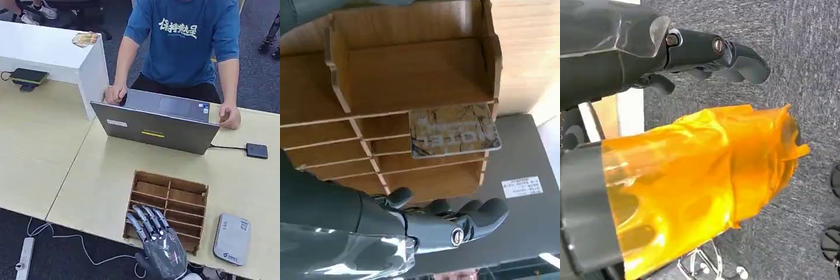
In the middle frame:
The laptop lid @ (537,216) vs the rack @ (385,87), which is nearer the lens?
rack
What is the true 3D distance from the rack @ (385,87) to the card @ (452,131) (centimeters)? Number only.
5.3
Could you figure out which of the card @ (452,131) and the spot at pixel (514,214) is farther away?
spot at pixel (514,214)
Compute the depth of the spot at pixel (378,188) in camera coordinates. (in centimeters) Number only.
27.1
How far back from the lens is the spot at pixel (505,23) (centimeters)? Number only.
20.5
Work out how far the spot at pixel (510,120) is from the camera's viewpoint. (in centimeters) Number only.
45.9
